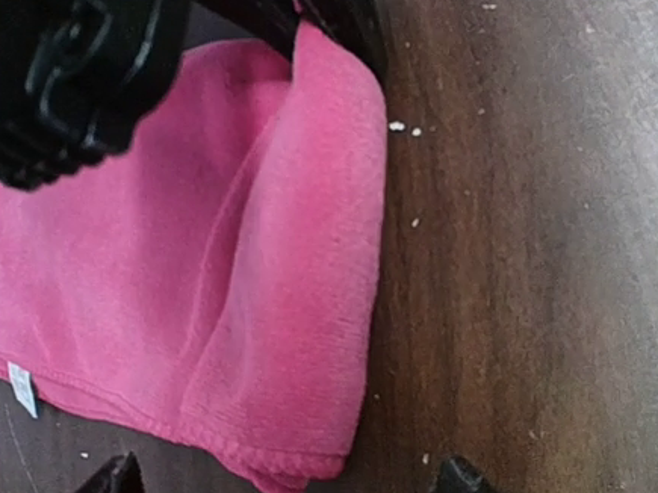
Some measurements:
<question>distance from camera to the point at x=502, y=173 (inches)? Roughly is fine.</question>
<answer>6</answer>
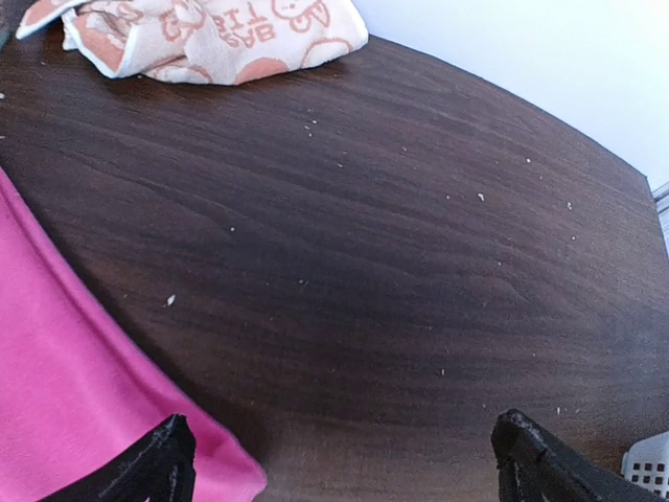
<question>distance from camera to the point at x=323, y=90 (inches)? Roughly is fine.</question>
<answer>10</answer>
